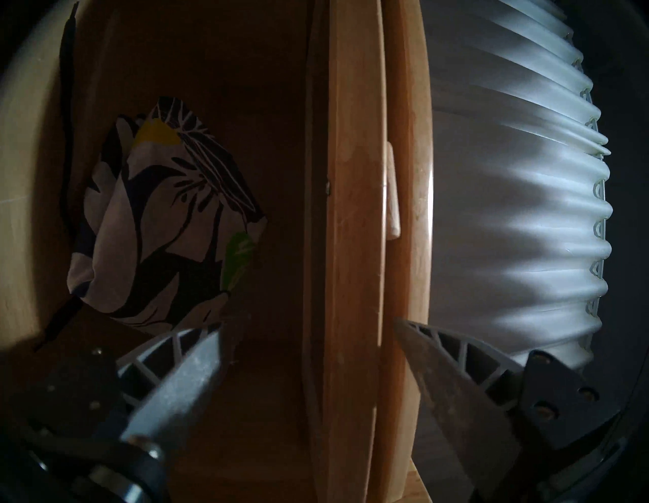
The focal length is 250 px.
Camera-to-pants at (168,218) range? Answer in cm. 15.3cm
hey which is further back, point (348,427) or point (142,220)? Point (142,220)
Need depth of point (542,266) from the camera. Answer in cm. 108.4cm
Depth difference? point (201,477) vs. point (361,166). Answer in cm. 5.3cm
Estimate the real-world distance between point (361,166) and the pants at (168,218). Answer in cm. 13.3cm
